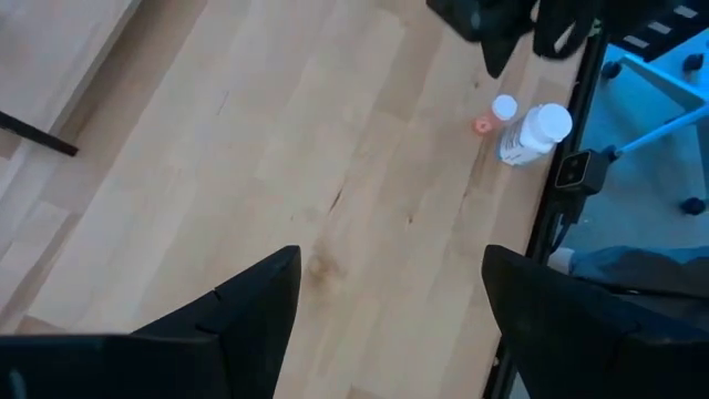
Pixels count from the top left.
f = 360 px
Question: If the image were flipped top to bottom before planning, on which side, right or left, would the white cap at column 555, row 121 appear?
Answer: Right

Question: Nudging the white cap at column 555, row 121 sideways with fingers on its left side in the camera's view: toward the gripper or away from the gripper?
Answer: Away from the gripper

